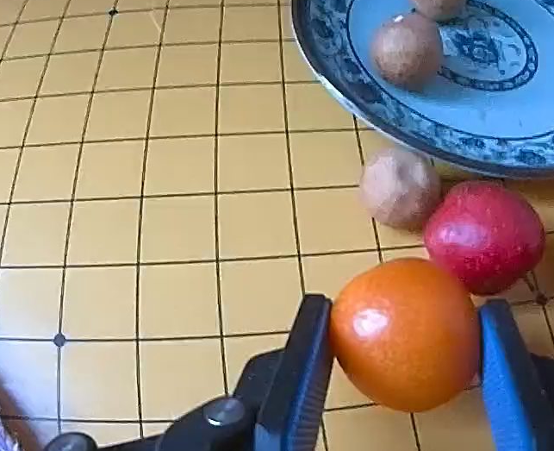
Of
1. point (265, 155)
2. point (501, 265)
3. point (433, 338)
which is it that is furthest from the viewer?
point (265, 155)

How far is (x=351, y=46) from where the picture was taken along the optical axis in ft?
0.62

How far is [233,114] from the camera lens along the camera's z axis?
0.18m

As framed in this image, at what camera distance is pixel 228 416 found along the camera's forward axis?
8.3 cm

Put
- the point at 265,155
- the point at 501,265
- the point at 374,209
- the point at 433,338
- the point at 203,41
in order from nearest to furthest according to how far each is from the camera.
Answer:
the point at 433,338, the point at 501,265, the point at 374,209, the point at 265,155, the point at 203,41

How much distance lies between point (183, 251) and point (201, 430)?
0.08m

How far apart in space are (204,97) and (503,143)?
106 millimetres

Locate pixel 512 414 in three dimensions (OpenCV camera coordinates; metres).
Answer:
(0.038, 0.033, 0.079)

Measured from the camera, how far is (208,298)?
0.15 meters

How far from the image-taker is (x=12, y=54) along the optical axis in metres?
0.19

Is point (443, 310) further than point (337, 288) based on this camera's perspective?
No

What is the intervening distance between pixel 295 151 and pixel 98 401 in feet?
0.33

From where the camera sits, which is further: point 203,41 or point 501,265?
point 203,41

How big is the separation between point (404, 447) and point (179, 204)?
3.76 inches

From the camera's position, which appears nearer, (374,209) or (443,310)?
(443,310)

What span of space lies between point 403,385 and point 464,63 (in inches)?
5.34

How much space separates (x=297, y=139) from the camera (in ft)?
0.57

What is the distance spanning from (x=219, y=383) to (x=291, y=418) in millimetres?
58

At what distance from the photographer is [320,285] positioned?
0.15 meters

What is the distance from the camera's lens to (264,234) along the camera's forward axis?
158 mm

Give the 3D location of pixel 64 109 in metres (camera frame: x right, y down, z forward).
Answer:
(-0.080, -0.040, 0.180)

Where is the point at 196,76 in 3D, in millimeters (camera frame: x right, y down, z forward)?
(-31, -53, 187)

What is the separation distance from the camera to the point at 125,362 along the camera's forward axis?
0.14 m
